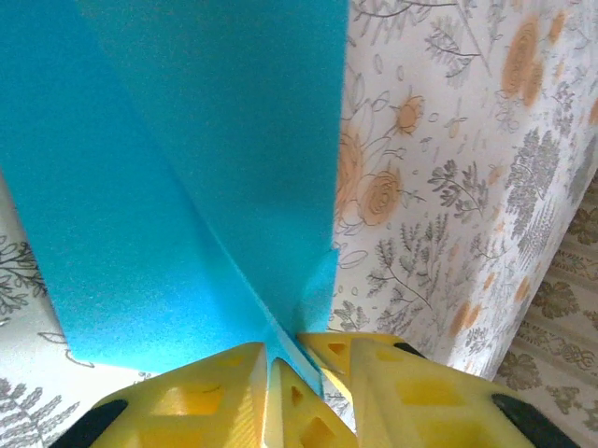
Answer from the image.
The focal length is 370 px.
**Question:** Which way and how far, horizontally and vertically, to line the fingers up with the creased teal paper at [144, 148]?
**Answer:** 4.0 centimetres left, then 5.0 centimetres up

**Question:** how far till the fingertips are even with the creased teal paper at [144, 148]
**Answer:** 1.7 centimetres

